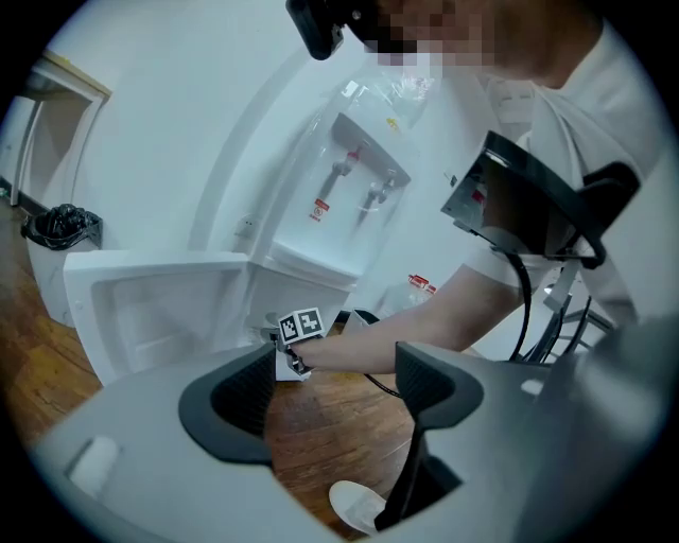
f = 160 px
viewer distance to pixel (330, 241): 37.0 cm
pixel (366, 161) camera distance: 31.6 cm
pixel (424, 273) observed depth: 121.7 cm
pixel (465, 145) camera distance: 100.1 cm
